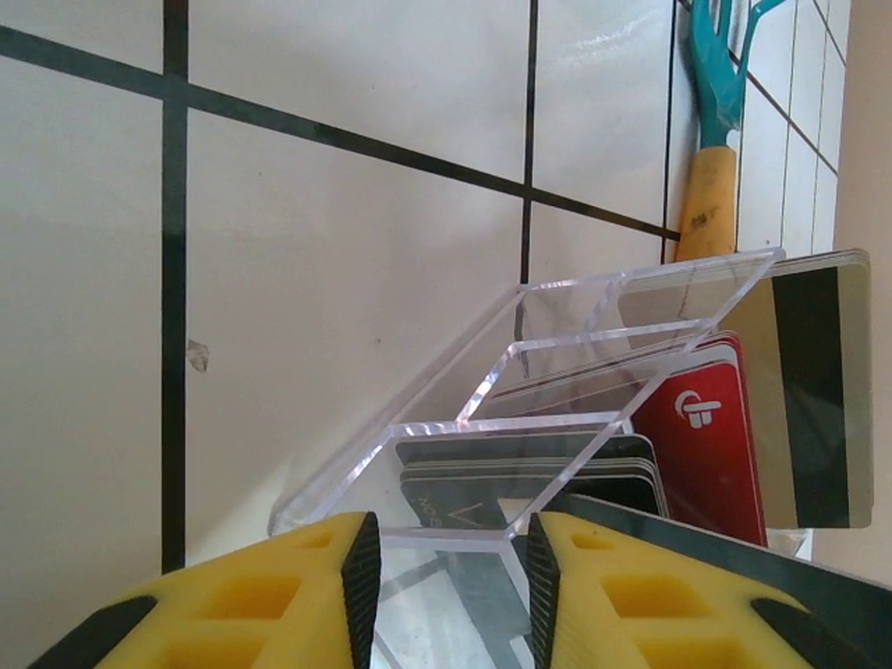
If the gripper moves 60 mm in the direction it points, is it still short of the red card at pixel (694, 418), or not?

nope

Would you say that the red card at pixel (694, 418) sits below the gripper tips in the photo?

nope

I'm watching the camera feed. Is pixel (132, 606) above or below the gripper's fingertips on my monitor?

below

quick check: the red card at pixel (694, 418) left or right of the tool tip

right

